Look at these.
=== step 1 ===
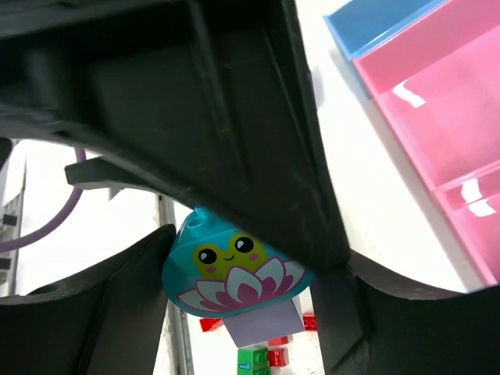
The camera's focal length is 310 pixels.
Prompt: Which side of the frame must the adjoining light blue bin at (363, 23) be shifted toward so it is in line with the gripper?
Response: left

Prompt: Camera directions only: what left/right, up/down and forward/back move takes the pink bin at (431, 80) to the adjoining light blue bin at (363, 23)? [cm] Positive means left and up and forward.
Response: [6.0, 7.4, 2.8]

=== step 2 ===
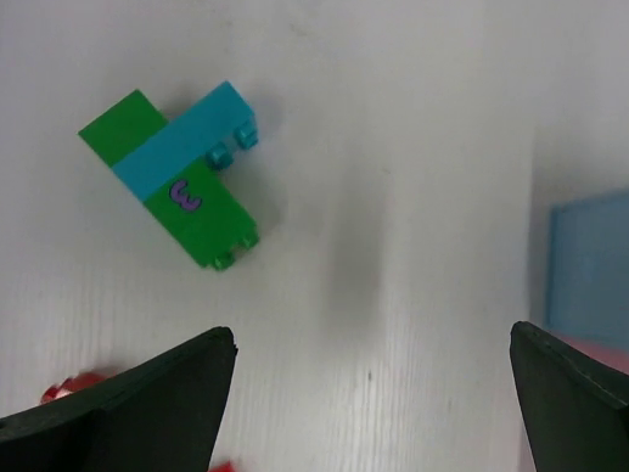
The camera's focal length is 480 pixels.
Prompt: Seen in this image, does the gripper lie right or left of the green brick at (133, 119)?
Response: right

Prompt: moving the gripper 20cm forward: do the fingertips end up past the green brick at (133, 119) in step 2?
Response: yes

